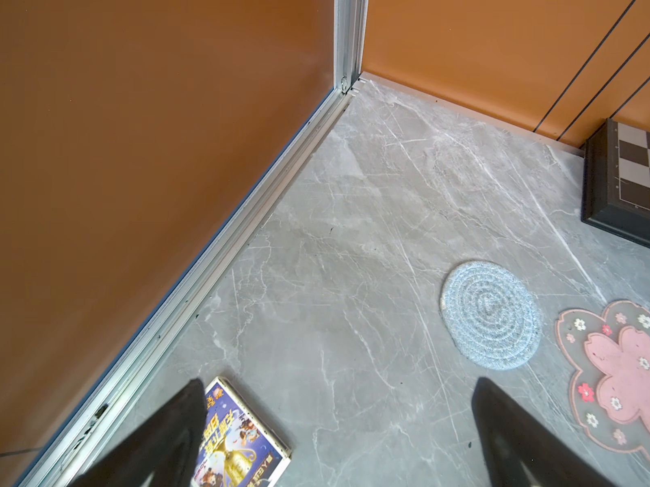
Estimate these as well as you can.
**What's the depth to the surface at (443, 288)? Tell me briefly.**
Somewhere near 29.7 cm.

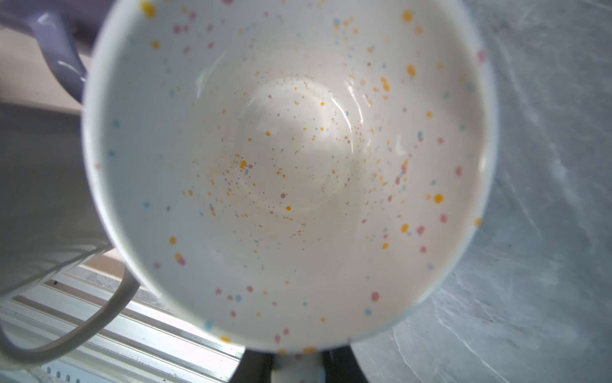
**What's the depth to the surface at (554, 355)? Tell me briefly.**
Somewhere near 16.6 cm.

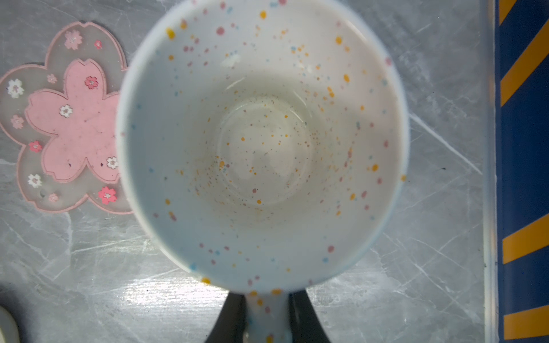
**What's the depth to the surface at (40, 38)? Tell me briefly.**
Somewhere near 16.4 cm.

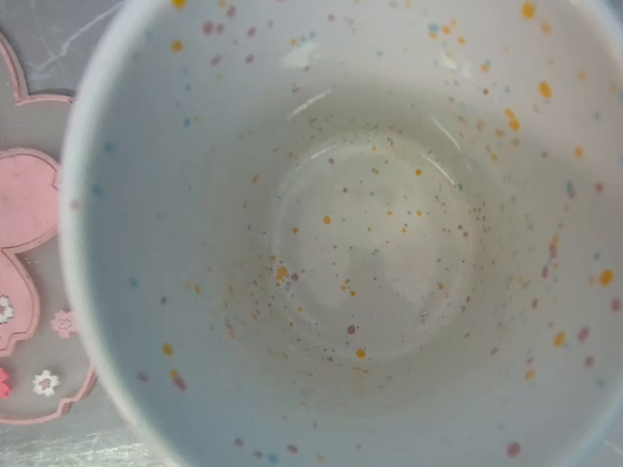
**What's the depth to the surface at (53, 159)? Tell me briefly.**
Somewhere near 18.2 cm.

